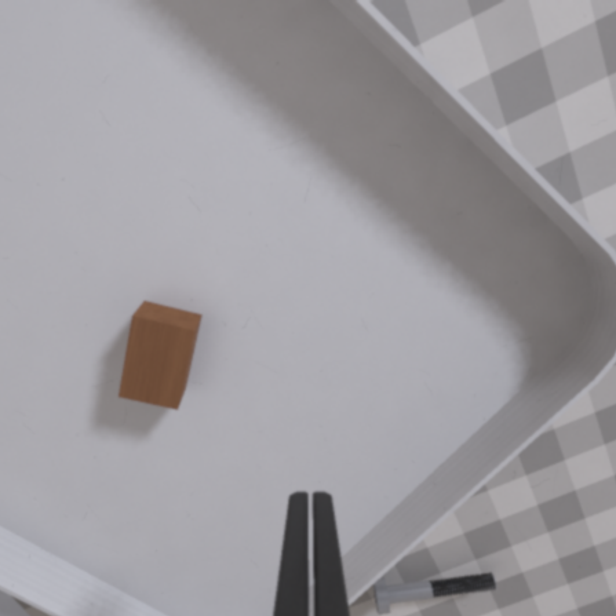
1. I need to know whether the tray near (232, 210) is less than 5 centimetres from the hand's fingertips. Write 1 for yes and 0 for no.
0
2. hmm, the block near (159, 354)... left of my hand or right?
Left.
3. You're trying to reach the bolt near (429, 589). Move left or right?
Right.
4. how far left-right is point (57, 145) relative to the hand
8.3 centimetres left.
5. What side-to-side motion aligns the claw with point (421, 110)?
3.7 centimetres right.
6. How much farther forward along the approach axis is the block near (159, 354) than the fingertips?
6.6 centimetres.
